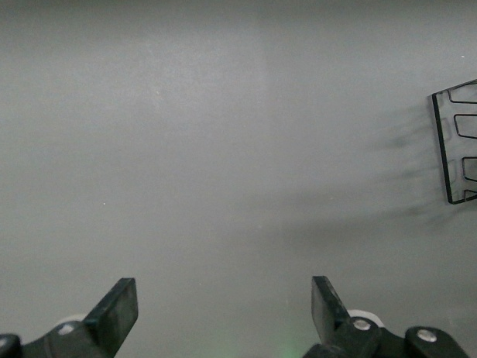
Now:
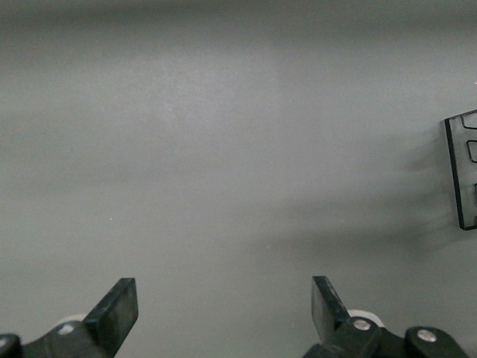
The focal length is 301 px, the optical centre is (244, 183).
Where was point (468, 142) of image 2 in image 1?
[455, 116]
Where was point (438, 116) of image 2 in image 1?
[425, 91]
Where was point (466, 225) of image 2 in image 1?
[454, 199]
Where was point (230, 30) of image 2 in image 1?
[215, 10]
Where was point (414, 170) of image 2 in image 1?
[403, 146]
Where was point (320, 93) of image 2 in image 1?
[307, 71]
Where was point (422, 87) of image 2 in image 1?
[409, 62]
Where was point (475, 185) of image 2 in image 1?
[463, 159]
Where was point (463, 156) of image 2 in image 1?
[450, 130]
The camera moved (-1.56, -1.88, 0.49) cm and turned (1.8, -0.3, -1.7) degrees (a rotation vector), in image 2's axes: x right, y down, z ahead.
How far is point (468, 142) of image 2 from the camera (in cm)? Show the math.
Match in image 1: (455, 116)
Lens distortion: small
Without the rotation = (455, 116) rotated by (-1.8, 0.3, 1.7) degrees = (458, 132)
Shift in x = 458 - 468 = -10 px
Pixels from centre = 458 - 244 = 214 px
Depth = (focal length * move right - pixels from centre * move ahead) / shift = (301 * (-1.56) - 214 * 0.49) / (-10) = (-469.56 - 104.86) / (-10) = -574.42 / (-10) = 57.4 cm
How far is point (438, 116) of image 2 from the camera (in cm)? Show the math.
Match in image 1: (425, 91)
Lens distortion: small
Without the rotation = (425, 91) rotated by (-1.8, 0.3, 1.7) degrees = (428, 106)
Shift in x = 428 - 438 = -10 px
Pixels from centre = 428 - 244 = 184 px
Depth = (focal length * move right - pixels from centre * move ahead) / shift = (301 * (-1.56) - 184 * 0.49) / (-10) = (-469.56 - 90.16) / (-10) = -559.72 / (-10) = 56.0 cm
